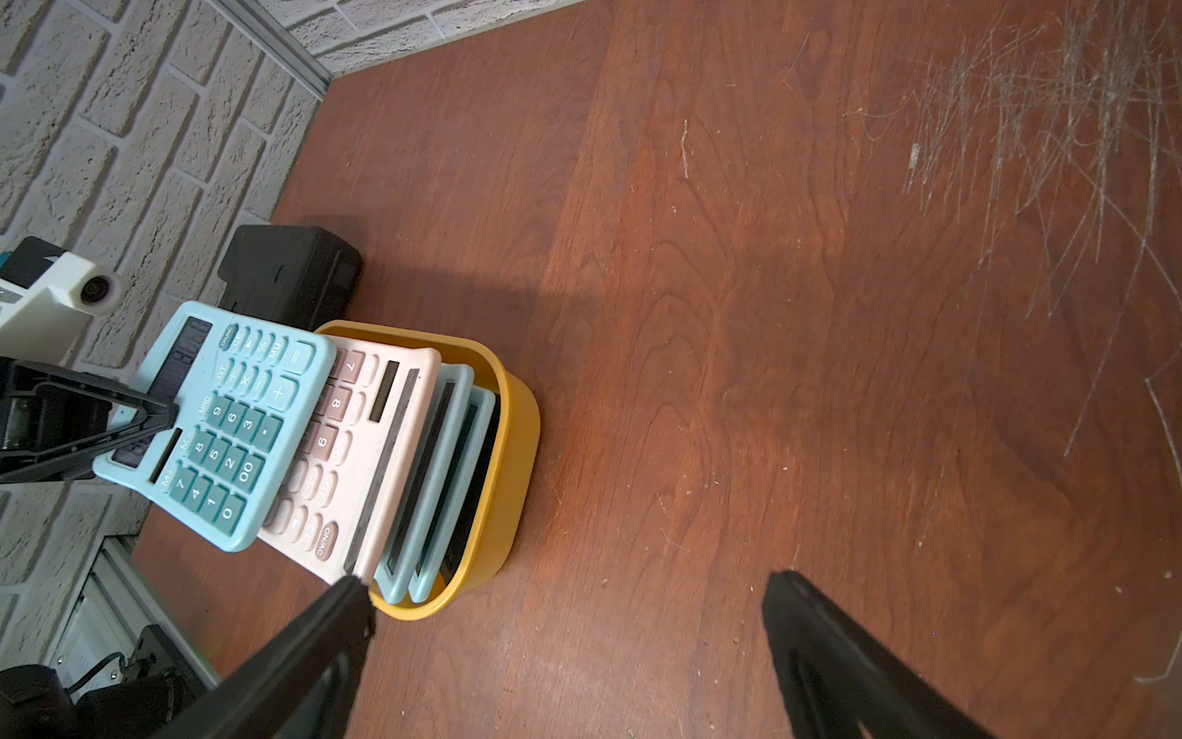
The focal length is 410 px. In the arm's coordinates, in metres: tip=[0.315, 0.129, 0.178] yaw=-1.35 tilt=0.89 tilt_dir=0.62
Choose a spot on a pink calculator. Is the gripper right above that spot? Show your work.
Pink calculator: at (357, 460)
Where the gripper would land: (701, 552)
Offset right in the picture ≈ -0.158 m
Offset up in the picture ≈ 0.044 m
Picture right, in the arm's axes = (cos(yaw), sin(yaw)) = (cos(-1.35), sin(-1.35)) = (0.219, -0.976)
Picture up, in the arm's axes = (-sin(yaw), cos(yaw)) = (0.976, 0.219)
Move = offset right · picture right + offset up · picture up = -0.158 · (0.219, -0.976) + 0.044 · (0.976, 0.219) = (0.008, 0.164) m
New position = tip + move = (0.315, 0.129) + (0.008, 0.164) = (0.323, 0.293) m
Length of the move = √(0.008² + 0.164²) = 0.164 m
Lined up (within 0.02 m)? 0.164 ≥ 0.02, so no
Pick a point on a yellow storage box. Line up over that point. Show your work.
Yellow storage box: at (511, 460)
Where the gripper would land: (701, 552)
Offset right in the picture ≈ -0.102 m
Offset up in the picture ≈ 0.048 m
Picture right, in the arm's axes = (cos(yaw), sin(yaw)) = (cos(-1.35), sin(-1.35)) = (0.219, -0.976)
Picture up, in the arm's axes = (-sin(yaw), cos(yaw)) = (0.976, 0.219)
Move = offset right · picture right + offset up · picture up = -0.102 · (0.219, -0.976) + 0.048 · (0.976, 0.219) = (0.025, 0.110) m
New position = tip + move = (0.315, 0.129) + (0.025, 0.110) = (0.340, 0.239) m
Length of the move = √(0.025² + 0.110²) = 0.113 m
Lined up before the move (within 0.02 m)? 0.113 ≥ 0.02, so no
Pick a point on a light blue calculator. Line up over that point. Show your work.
Light blue calculator: at (223, 428)
Where the gripper would land: (701, 552)
Offset right in the picture ≈ -0.264 m
Offset up in the picture ≈ 0.065 m
Picture right, in the arm's axes = (cos(yaw), sin(yaw)) = (cos(-1.35), sin(-1.35)) = (0.219, -0.976)
Picture up, in the arm's axes = (-sin(yaw), cos(yaw)) = (0.976, 0.219)
Move = offset right · picture right + offset up · picture up = -0.264 · (0.219, -0.976) + 0.065 · (0.976, 0.219) = (0.006, 0.272) m
New position = tip + move = (0.315, 0.129) + (0.006, 0.272) = (0.321, 0.401) m
Length of the move = √(0.006² + 0.272²) = 0.272 m
Lined up before the move (within 0.02 m)? 0.272 ≥ 0.02, so no
